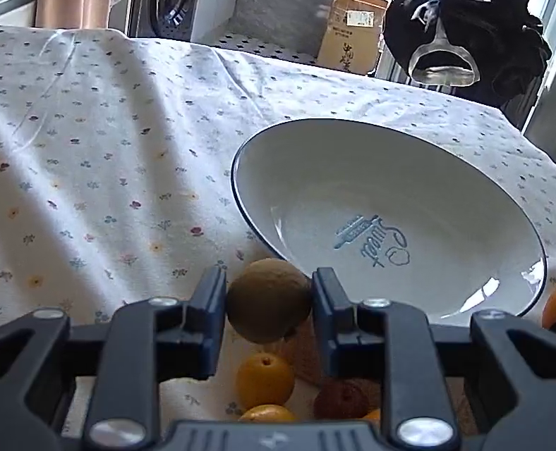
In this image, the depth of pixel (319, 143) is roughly 37.9 centimeters.
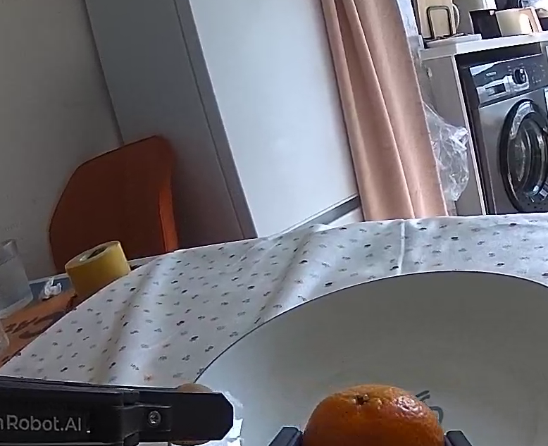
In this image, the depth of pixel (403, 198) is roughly 132.5 centimeters.
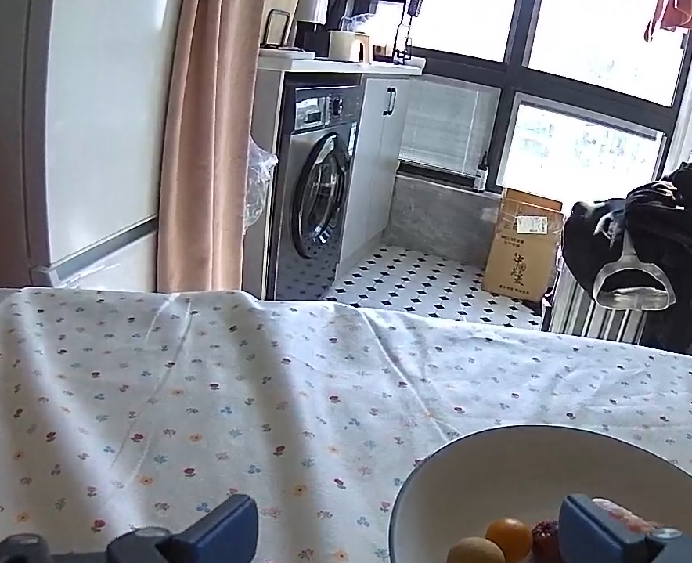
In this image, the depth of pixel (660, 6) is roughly 182.1 centimeters.
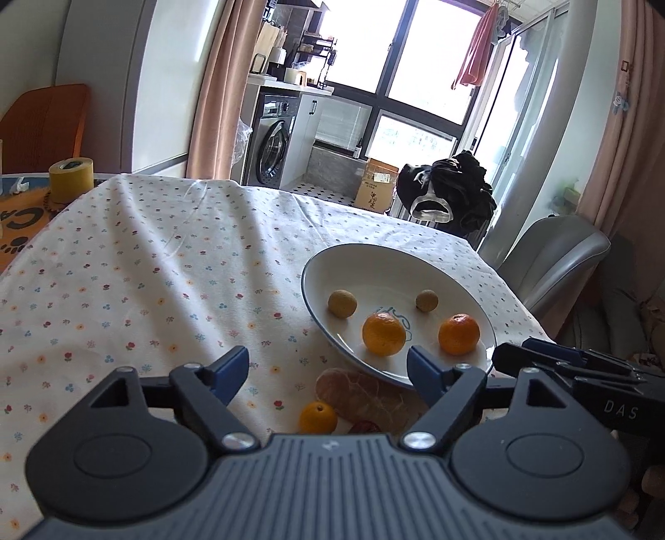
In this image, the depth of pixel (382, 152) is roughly 275.4 centimeters.
